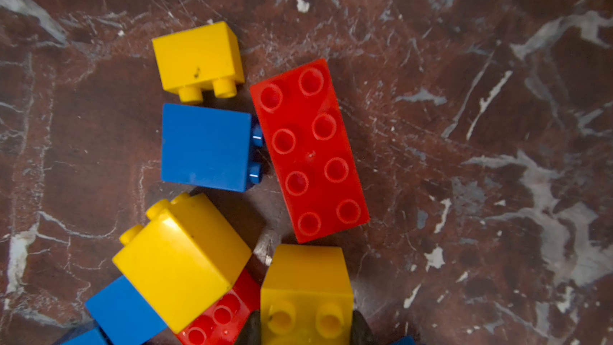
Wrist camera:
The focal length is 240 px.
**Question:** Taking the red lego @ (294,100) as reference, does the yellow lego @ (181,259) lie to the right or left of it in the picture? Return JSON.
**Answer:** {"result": "left"}

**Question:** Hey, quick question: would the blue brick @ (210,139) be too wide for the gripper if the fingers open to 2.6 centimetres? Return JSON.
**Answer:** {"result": true}

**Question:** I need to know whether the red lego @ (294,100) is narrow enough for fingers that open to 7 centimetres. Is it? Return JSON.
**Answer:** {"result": true}

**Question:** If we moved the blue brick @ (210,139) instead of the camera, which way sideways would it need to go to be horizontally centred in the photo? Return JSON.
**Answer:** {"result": "right"}

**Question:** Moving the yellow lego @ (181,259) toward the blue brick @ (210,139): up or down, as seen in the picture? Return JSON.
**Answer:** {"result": "up"}

